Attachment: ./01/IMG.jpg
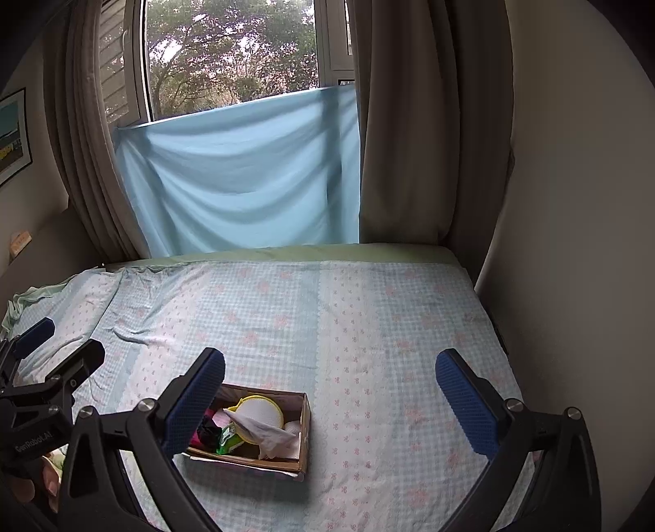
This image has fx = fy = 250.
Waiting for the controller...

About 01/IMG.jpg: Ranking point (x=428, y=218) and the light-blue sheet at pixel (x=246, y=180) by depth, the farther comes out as the light-blue sheet at pixel (x=246, y=180).
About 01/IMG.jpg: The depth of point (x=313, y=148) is 0.968 metres.
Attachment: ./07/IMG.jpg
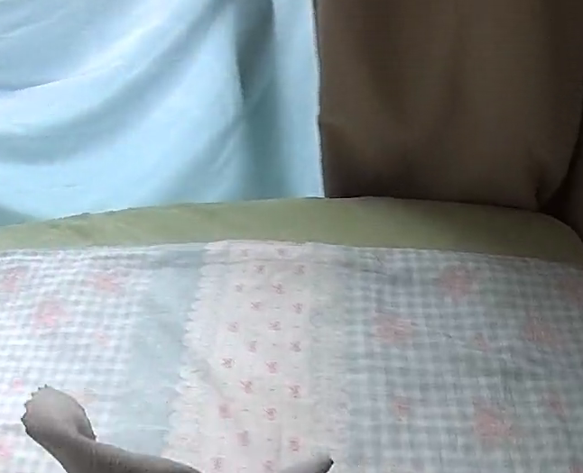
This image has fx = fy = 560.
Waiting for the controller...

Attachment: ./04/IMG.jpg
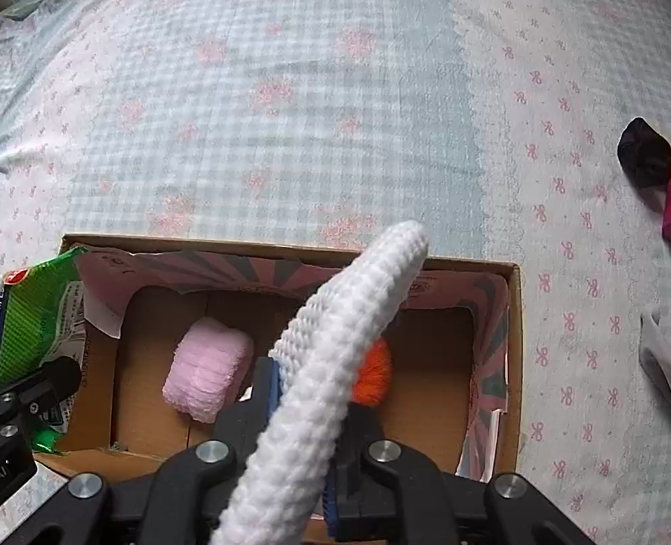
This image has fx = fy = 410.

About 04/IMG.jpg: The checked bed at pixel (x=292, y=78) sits 0.391 metres from the camera.
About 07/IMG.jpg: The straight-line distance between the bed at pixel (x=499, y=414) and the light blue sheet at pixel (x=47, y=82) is 0.933 metres.
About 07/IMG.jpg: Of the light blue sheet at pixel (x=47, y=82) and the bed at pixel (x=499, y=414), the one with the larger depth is the light blue sheet.
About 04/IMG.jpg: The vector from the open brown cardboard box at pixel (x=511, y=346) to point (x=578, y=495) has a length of 0.185 metres.
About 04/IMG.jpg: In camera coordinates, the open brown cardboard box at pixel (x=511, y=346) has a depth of 0.217 metres.
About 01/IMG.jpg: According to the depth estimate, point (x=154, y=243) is 1.231 metres from the camera.
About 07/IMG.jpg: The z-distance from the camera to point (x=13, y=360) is 0.612 metres.
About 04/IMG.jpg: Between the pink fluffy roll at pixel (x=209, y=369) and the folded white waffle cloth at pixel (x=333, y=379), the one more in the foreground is the folded white waffle cloth.
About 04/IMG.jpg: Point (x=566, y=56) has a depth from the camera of 0.363 metres.
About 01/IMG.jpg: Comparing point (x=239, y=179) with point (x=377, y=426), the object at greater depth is point (x=239, y=179).
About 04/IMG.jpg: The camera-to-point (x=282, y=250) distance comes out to 0.242 metres.
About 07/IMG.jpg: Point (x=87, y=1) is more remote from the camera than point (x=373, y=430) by 0.371 metres.
